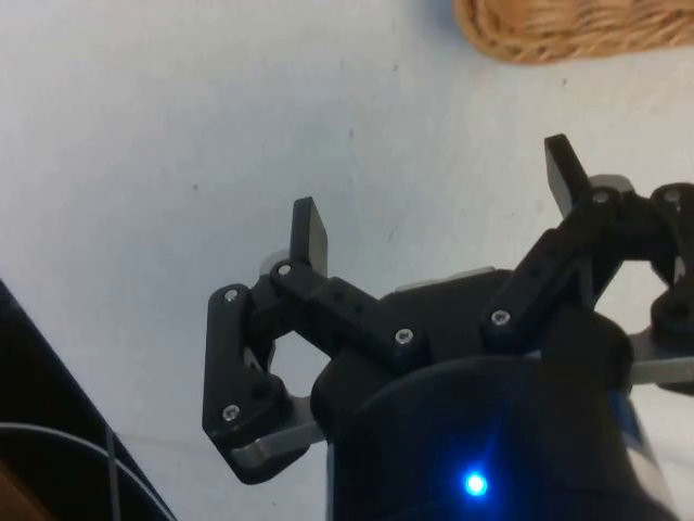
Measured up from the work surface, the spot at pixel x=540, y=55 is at 5.4 centimeters.
